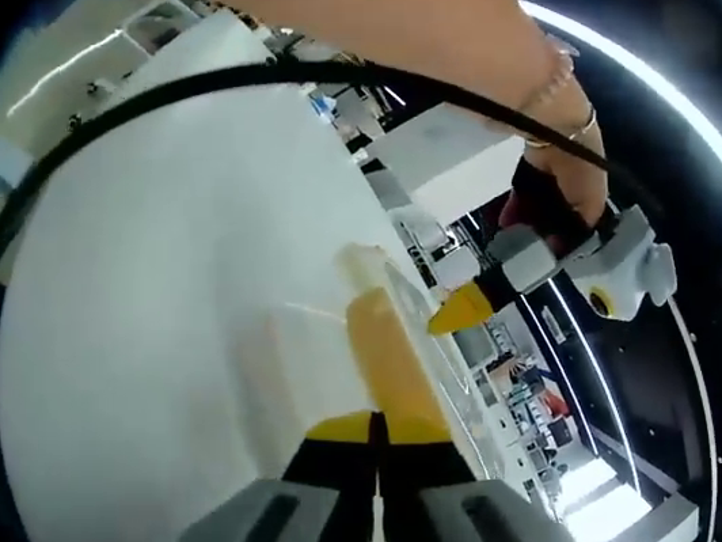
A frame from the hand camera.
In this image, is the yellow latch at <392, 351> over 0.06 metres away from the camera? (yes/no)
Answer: Yes
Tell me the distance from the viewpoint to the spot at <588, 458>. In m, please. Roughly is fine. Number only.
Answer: 3.2
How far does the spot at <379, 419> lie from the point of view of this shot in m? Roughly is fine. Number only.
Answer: 0.1
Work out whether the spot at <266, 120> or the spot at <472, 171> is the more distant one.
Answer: spot at <472, 171>
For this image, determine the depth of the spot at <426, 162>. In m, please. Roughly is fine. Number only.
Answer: 3.1
